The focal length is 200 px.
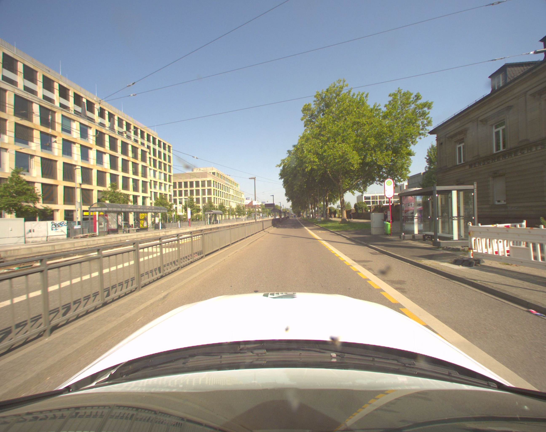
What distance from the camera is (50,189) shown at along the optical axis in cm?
3052

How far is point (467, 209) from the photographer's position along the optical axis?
17.8m

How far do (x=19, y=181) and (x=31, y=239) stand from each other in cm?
1474

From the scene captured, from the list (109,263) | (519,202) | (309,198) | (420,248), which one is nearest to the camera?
(109,263)

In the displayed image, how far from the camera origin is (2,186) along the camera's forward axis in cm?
2551

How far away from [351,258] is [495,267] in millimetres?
3691

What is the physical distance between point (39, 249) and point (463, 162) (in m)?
31.4

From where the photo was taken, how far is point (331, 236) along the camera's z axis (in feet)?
50.2

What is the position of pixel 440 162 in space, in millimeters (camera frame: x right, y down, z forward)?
(16875, -5276, 21112)

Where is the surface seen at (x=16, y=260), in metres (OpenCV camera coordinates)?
(-12.56, 2.15, 9.85)

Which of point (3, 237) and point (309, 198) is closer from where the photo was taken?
point (3, 237)

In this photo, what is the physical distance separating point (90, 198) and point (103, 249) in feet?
108

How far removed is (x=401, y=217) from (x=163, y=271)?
1103 centimetres

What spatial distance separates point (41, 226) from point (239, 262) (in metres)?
17.2

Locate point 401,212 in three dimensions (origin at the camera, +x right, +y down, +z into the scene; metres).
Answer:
(6.56, -0.14, 10.77)

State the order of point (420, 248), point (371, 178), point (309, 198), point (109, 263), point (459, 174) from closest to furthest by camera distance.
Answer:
point (109, 263) < point (420, 248) < point (459, 174) < point (371, 178) < point (309, 198)

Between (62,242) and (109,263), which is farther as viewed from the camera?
(62,242)

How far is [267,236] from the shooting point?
1600cm

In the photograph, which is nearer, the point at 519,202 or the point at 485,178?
the point at 519,202

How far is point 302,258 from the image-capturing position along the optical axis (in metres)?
7.65

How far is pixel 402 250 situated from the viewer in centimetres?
844

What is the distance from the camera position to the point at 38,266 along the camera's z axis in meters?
8.81

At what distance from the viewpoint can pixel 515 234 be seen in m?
4.97
